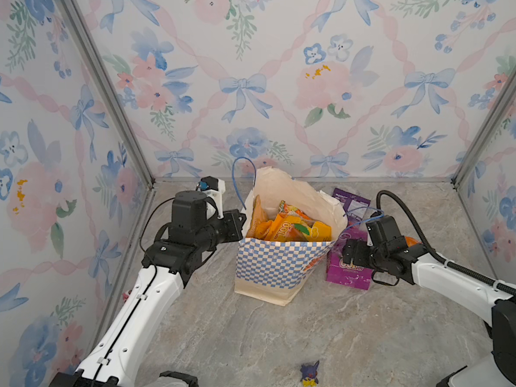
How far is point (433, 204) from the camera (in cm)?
116.1
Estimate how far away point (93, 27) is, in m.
0.849
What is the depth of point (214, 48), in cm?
90.2
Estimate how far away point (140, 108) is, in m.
1.034
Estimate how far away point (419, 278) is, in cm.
62.8
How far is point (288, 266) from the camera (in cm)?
79.1
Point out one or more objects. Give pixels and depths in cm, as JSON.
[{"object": "purple toy figure", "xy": [309, 373], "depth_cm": 75.8}]
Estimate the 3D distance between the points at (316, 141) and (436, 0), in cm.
51.0
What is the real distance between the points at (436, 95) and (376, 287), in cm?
62.3
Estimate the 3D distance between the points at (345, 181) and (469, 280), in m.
0.739
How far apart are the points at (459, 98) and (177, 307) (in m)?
1.063
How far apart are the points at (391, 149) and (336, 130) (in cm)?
23.0
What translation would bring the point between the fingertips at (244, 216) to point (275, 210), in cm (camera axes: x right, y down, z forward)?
7.0, -1.7, 23.1
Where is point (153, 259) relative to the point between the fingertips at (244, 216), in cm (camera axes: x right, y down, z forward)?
-12.1, 6.9, -25.3
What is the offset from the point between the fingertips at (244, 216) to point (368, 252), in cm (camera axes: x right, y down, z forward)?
30.7, 9.1, 2.4
